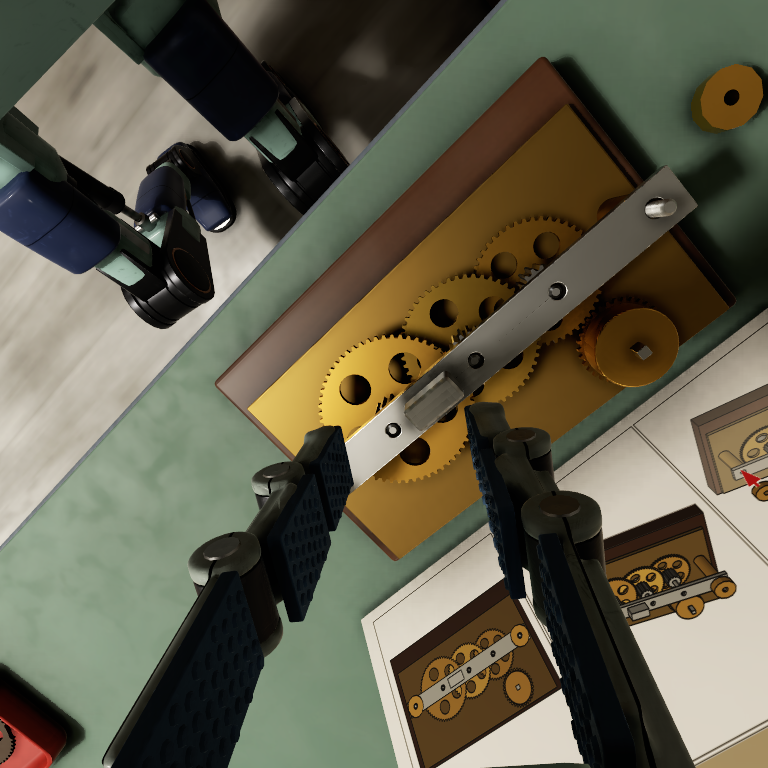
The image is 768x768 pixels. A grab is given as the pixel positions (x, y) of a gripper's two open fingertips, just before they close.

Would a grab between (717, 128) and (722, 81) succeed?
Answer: No

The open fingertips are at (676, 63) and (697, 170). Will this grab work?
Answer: No

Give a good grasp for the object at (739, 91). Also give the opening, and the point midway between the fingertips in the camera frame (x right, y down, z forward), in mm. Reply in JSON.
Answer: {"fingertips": [[702, 50], [730, 155]], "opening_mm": 49, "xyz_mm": [158, -133, 242]}

